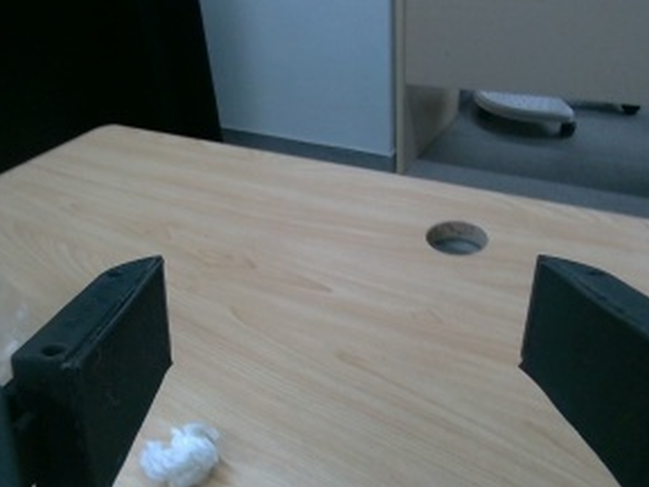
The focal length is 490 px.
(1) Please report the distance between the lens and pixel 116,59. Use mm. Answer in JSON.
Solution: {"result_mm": 1641}
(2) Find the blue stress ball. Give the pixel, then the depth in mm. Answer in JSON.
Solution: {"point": null, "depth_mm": null}
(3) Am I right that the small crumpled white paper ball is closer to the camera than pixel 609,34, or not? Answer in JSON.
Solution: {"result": true}
